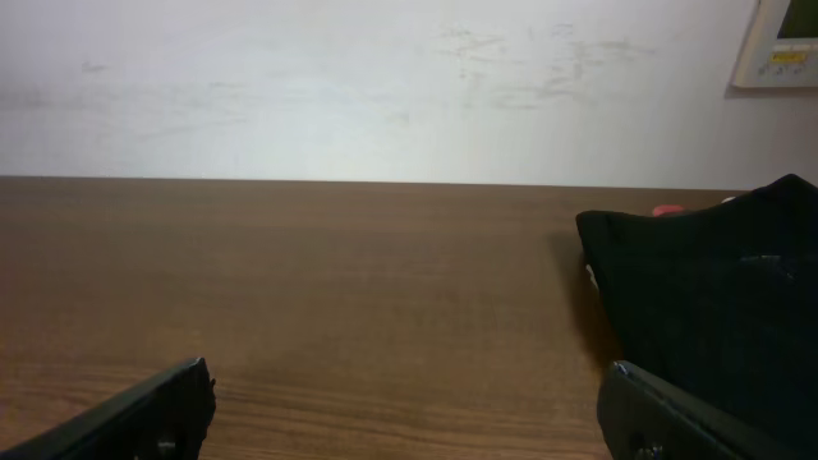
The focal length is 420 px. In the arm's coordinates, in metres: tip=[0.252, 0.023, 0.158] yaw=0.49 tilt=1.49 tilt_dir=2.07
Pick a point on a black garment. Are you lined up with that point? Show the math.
Black garment: pixel (706, 274)
Where the gripper would land, going straight down: below the image
Error right in the image ≈ 0.262 m
Error up in the image ≈ 0.239 m
Image right, in the arm's axes = (cos(yaw), sin(yaw)) = (cos(0.49), sin(0.49)) = (0.882, 0.471)
Image up, in the arm's axes = (-sin(yaw), cos(yaw)) = (-0.471, 0.882)
Move = error right × image right + error up × image up = 0.262 × (0.882, 0.471) + 0.239 × (-0.471, 0.882) = (0.119, 0.334) m
New position = tip + move = (0.252, 0.023) + (0.119, 0.334) = (0.371, 0.357) m
Distance to move = √(0.119² + 0.334²) = 0.355 m
Lined up (within 0.02 m)? 0.355 ≥ 0.02, so no
